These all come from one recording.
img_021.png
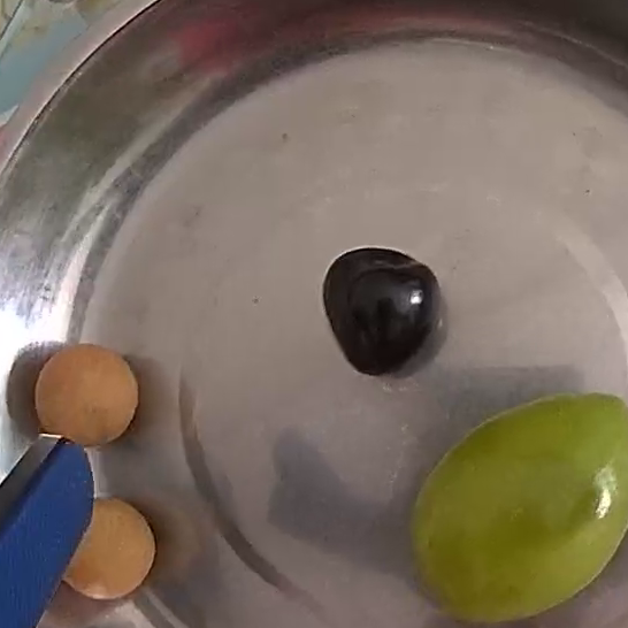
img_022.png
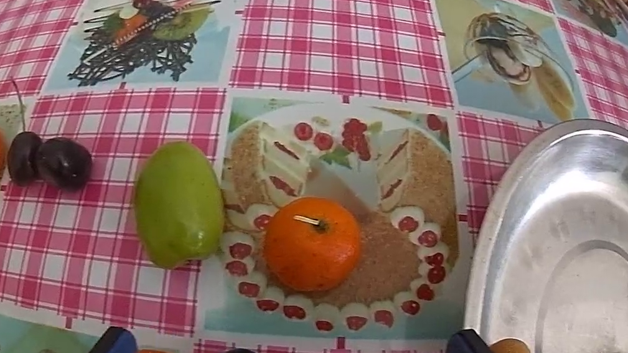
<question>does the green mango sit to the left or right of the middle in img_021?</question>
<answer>right</answer>
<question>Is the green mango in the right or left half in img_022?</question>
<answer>left</answer>
